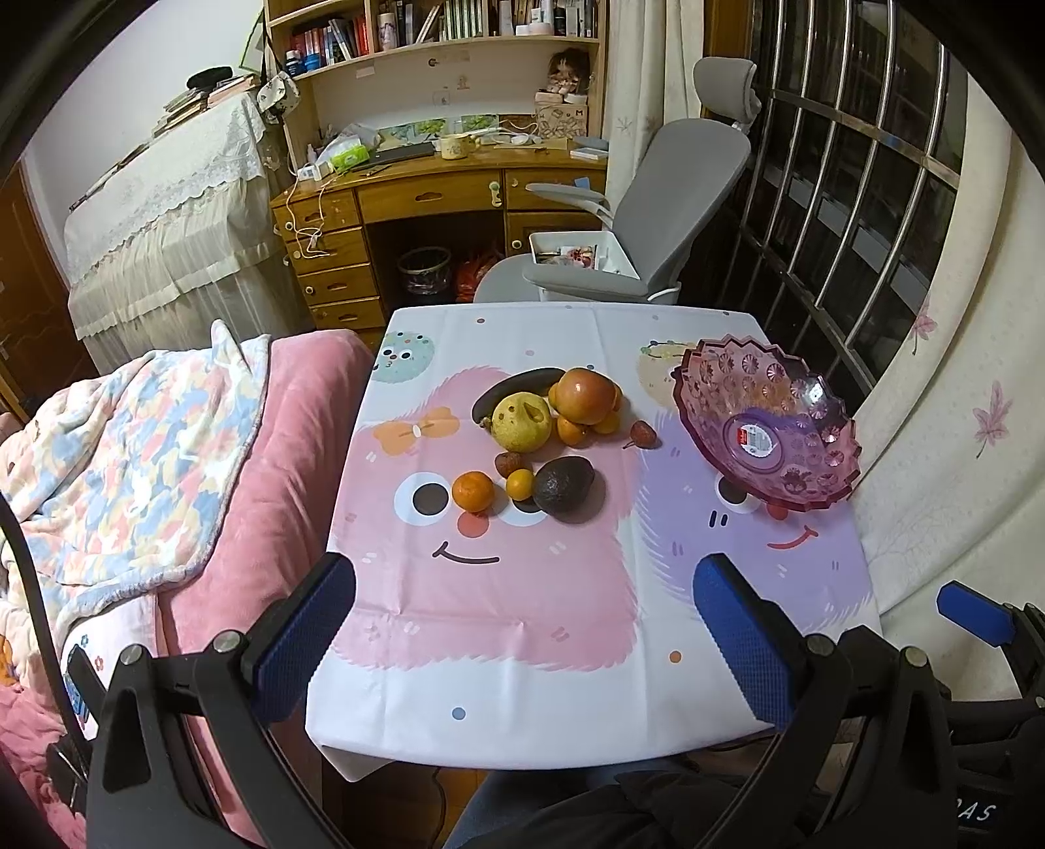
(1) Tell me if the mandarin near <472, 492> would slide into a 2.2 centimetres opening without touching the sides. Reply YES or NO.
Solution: NO
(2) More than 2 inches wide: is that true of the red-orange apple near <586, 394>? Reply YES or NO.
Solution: YES
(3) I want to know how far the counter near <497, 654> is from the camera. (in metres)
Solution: 0.344 metres
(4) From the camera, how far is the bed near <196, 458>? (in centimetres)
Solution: 62.7 centimetres
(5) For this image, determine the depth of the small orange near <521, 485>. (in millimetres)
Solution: 424 millimetres
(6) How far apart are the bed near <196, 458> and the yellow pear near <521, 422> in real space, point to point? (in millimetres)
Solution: 695 millimetres
